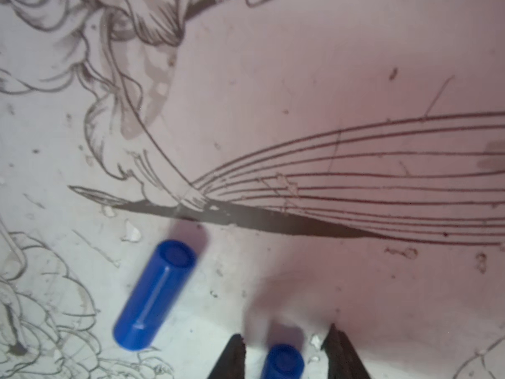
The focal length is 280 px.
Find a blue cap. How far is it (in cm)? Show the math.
Position in the image: (172, 260)
Edge pixels: (124, 348), (183, 242)
Size in pixels = √((183 − 124)² + (348 − 242)²) = 121 px
Physical size ≈ 3.8 cm
Depth = focal length × physical size / size in pixels = 280 × 3.8 / 121 = 8.8 cm
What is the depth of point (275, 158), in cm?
8.3
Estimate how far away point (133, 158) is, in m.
0.088
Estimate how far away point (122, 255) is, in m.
0.098
